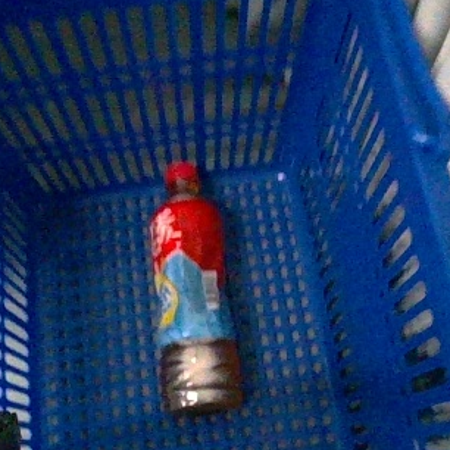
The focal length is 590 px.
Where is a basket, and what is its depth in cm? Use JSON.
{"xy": [21, 91], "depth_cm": 42.4}
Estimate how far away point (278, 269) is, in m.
0.53
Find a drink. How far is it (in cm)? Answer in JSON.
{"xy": [200, 369], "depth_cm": 46.4}
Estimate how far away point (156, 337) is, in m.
0.50
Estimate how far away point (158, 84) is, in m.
0.44
